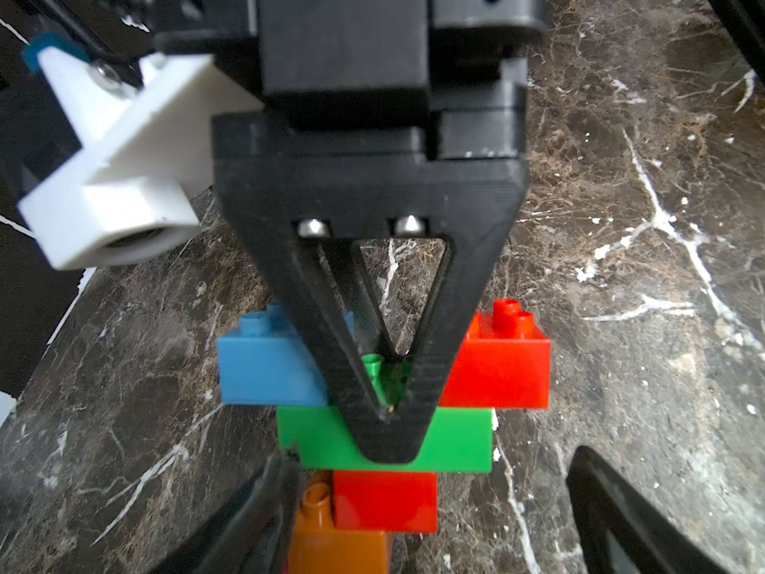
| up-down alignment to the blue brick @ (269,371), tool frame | 0.024 m up |
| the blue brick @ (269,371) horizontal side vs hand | Left |
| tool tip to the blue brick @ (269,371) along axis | 0.009 m |
